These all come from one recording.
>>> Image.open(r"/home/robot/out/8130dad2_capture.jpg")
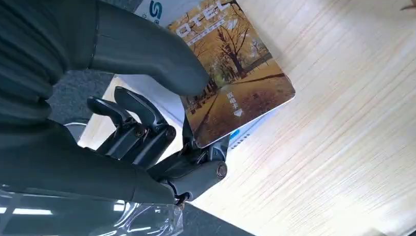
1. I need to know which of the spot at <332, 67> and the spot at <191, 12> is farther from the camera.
I'd go with the spot at <332, 67>.
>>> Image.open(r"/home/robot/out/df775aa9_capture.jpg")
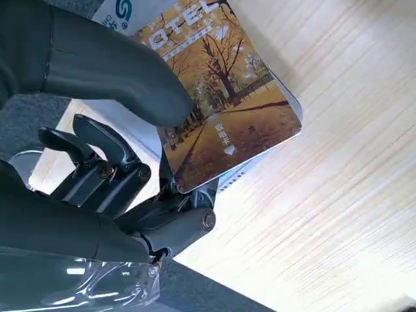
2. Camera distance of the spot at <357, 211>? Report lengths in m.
0.244 m or so.
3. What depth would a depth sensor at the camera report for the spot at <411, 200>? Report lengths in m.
About 0.241 m.
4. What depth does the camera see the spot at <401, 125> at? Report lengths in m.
0.204 m from the camera.
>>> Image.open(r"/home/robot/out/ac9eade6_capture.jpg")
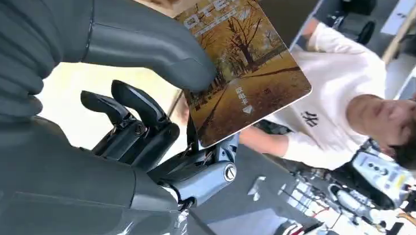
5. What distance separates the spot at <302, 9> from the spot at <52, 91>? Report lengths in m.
Around 0.387 m, point to point.
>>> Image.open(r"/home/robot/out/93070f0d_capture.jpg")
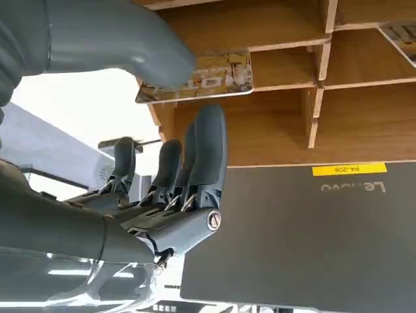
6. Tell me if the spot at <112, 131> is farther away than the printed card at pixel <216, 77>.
yes
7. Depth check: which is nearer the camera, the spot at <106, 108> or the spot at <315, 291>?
That's the spot at <315, 291>.
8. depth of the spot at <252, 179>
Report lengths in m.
Around 0.351 m.
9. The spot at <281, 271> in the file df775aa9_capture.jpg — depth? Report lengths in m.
Somewhere near 0.284 m.
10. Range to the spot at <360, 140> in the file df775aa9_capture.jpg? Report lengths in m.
I'd say 0.208 m.
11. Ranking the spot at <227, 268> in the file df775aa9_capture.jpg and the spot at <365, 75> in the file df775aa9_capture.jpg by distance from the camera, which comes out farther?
Probably the spot at <227, 268> in the file df775aa9_capture.jpg.
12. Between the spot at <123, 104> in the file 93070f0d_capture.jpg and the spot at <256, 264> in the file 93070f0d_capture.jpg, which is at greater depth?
The spot at <123, 104> in the file 93070f0d_capture.jpg, by depth.
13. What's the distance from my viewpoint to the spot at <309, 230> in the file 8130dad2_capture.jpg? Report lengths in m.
Maybe 0.300 m.
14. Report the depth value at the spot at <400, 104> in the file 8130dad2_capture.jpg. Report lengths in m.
0.210 m, roughly.
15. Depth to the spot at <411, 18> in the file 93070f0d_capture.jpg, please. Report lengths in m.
Its depth is about 0.135 m.
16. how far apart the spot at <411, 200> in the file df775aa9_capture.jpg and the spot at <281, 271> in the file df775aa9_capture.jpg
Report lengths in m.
Somewhere around 0.129 m.
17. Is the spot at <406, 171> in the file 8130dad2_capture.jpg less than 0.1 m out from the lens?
no
